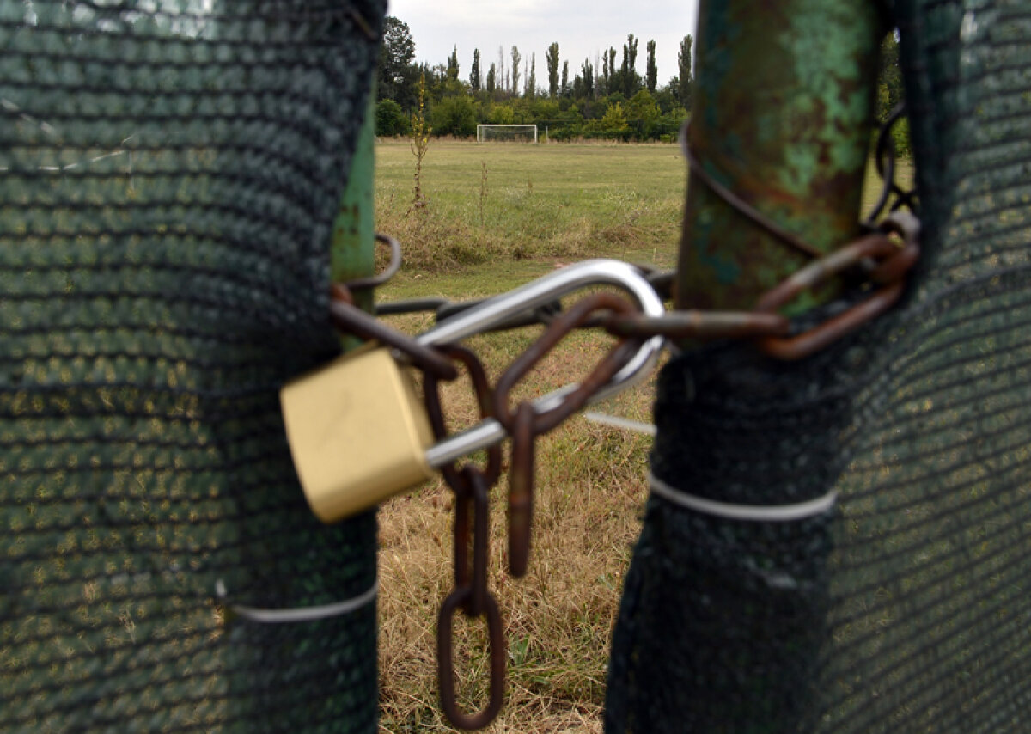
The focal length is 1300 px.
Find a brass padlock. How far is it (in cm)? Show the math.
Position in the image: (387, 414)
Edges: (295, 464), (648, 284)
Apparent size = √((648 - 295)² + (464 - 284)²) = 396 px
Actual size ≈ 11.6 cm
Distance from the camera = focal length × actual size / apparent size = 1300 × 11.6 / 396 = 38.1 cm
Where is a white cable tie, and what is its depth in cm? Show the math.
Position in the image: (743, 510)
Edges: (653, 491), (828, 510)
Apparent size = √((828 - 653)² + (510 - 491)²) = 176 px
Actual size ≈ 5.6 cm
Distance from the camera = focal length × actual size / apparent size = 1300 × 5.6 / 176 = 41.4 cm
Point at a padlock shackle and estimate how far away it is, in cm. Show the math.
Position in the image: (535, 300)
Edges: (426, 453), (643, 278)
Apparent size = √((643 - 426)² + (453 - 278)²) = 279 px
Actual size ≈ 8.2 cm
Distance from the camera = focal length × actual size / apparent size = 1300 × 8.2 / 279 = 38.2 cm
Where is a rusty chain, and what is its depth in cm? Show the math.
Position in the image: (632, 330)
Edges: (450, 486), (908, 194)
Apparent size = √((908 - 450)² + (486 - 194)²) = 543 px
Actual size ≈ 15.8 cm
Distance from the camera = focal length × actual size / apparent size = 1300 × 15.8 / 543 = 37.8 cm
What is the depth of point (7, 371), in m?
0.403
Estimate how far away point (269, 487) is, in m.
0.424
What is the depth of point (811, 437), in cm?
40.5
